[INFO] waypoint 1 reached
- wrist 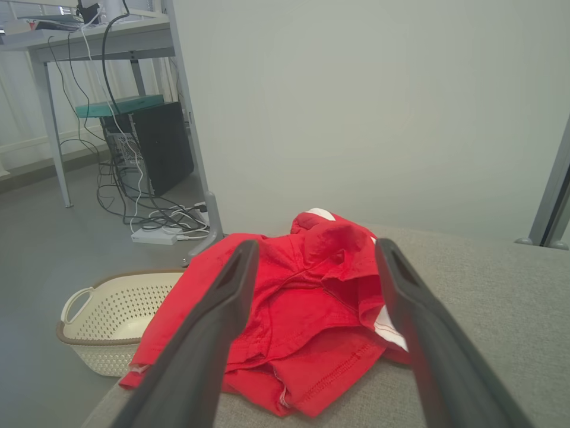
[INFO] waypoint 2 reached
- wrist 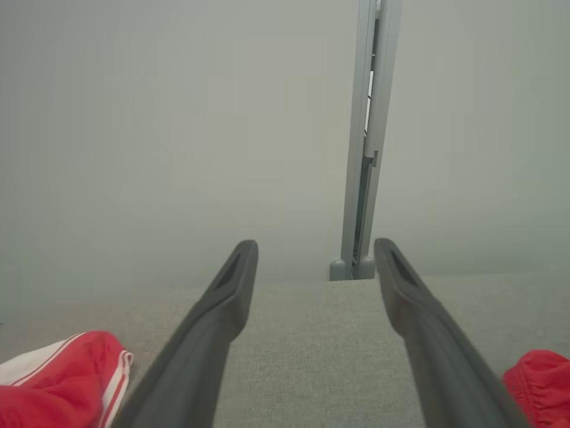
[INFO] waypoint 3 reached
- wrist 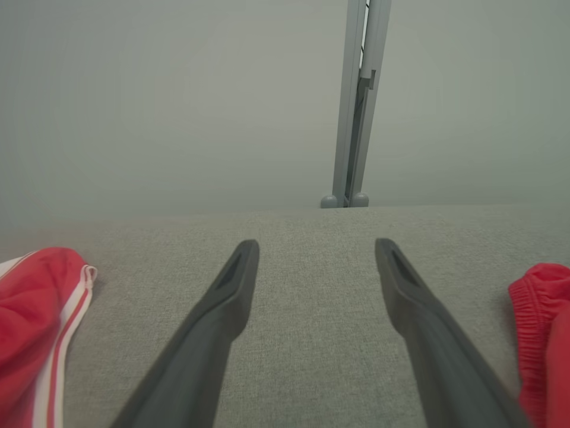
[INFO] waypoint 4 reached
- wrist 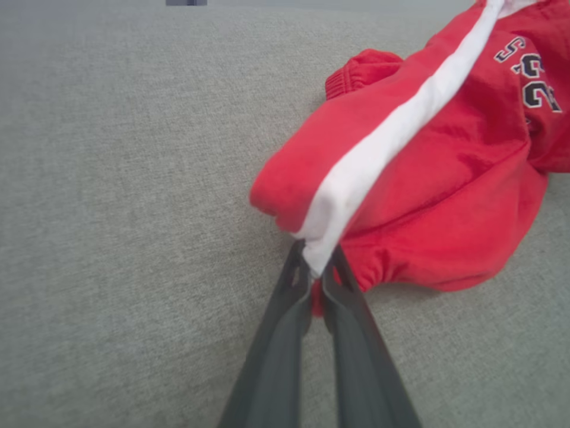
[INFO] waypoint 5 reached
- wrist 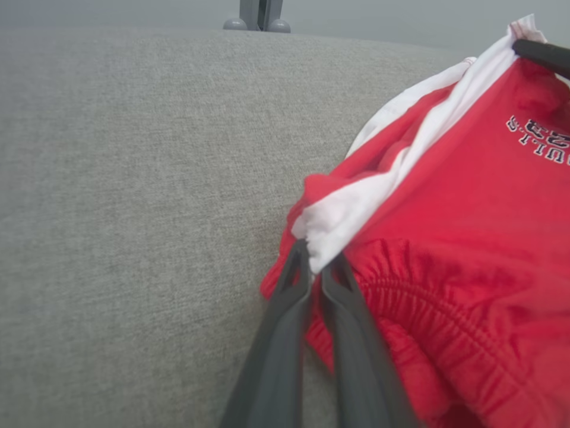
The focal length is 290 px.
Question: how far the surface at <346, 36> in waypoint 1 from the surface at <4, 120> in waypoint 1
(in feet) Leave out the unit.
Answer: 8

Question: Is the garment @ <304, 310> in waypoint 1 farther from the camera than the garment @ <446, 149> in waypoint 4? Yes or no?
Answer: Yes.

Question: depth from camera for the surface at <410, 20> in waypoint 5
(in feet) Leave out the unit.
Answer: 2

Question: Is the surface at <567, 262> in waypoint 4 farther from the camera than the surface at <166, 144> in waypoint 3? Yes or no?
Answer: No.

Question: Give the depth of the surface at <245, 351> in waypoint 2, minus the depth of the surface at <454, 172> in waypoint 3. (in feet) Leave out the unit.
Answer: -1

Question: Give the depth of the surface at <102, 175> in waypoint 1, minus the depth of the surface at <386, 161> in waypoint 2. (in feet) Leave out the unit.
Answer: 6

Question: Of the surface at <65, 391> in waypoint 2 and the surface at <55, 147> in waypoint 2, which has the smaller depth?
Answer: surface at <65, 391> in waypoint 2

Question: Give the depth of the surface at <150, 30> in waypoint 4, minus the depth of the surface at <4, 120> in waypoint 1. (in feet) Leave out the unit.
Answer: -6

